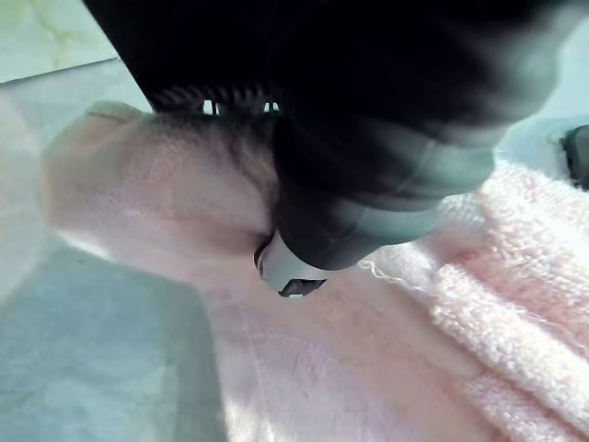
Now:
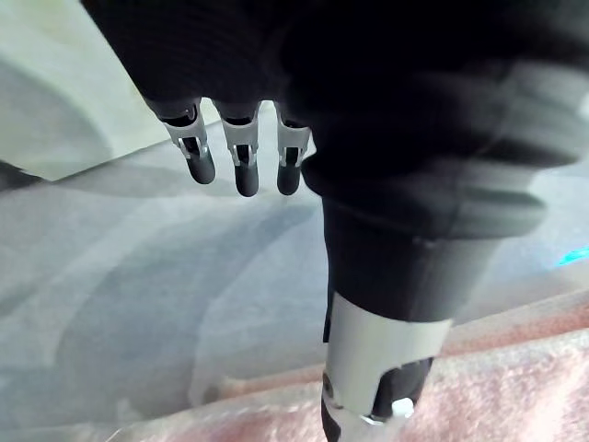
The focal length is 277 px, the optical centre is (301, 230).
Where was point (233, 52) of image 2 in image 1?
on the gripper
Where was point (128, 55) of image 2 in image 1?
on the gripper
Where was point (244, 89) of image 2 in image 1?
on the gripper
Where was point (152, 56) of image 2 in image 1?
on the gripper
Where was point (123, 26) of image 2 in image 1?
on the gripper
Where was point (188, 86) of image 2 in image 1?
on the gripper
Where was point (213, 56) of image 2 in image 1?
on the gripper
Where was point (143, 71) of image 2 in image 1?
on the gripper
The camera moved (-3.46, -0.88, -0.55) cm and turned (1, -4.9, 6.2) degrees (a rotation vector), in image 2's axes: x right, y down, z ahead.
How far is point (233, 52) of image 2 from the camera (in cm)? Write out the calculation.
Match in image 1: it moves with the camera, so can't triangulate
Depth by eye ≈ 5.8 cm
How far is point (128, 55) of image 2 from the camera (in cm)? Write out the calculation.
Match in image 1: it moves with the camera, so can't triangulate
Depth by eye ≈ 6.5 cm
